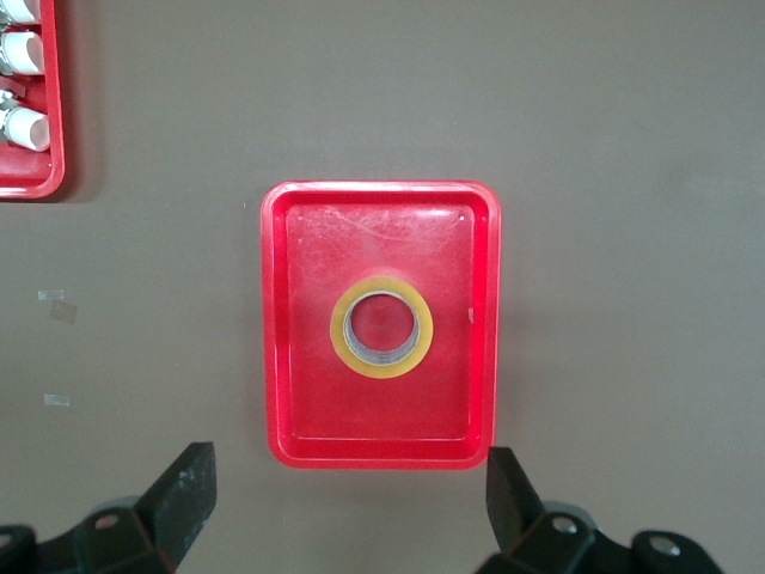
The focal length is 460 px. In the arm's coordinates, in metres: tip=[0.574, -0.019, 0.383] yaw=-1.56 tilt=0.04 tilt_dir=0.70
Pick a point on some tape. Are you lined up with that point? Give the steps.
Tape: at (383, 325)
Where the gripper would land: (381, 310)
Gap right in the image ≈ 0.003 m
Gap up in the image ≈ -0.019 m
Image right, in the arm's axes = (cos(yaw), sin(yaw)) = (cos(-1.56), sin(-1.56)) = (0.011, -1.000)
Image up, in the arm's axes = (-sin(yaw), cos(yaw)) = (1.000, 0.011)
Move = gap right × image right + gap up × image up = 0.003 × (0.011, -1.000) + (-0.019) × (1.000, 0.011) = (-0.019, -0.003) m
Target = tip + move = (0.574, -0.019) + (-0.019, -0.003) = (0.555, -0.022) m
Length of the move = √((-0.019)² + (-0.003)²) = 0.019 m
Lined up (within 0.02 m)? 0.019 < 0.02, so yes
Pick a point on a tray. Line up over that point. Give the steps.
Tray: at (276, 336)
Where the gripper would land: (381, 310)
Gap right in the image ≈ -0.118 m
Gap up in the image ≈ -0.026 m
Image right, in the arm's axes = (cos(yaw), sin(yaw)) = (cos(-1.56), sin(-1.56)) = (0.011, -1.000)
Image up, in the arm's axes = (-sin(yaw), cos(yaw)) = (1.000, 0.011)
Move = gap right × image right + gap up × image up = -0.118 × (0.011, -1.000) + (-0.026) × (1.000, 0.011) = (-0.027, 0.118) m
Target = tip + move = (0.574, -0.019) + (-0.027, 0.118) = (0.547, 0.099) m
Length of the move = √((-0.027)² + 0.118²) = 0.121 m
Lined up before moving (within 0.02 m)? 0.121 ≥ 0.02, so no
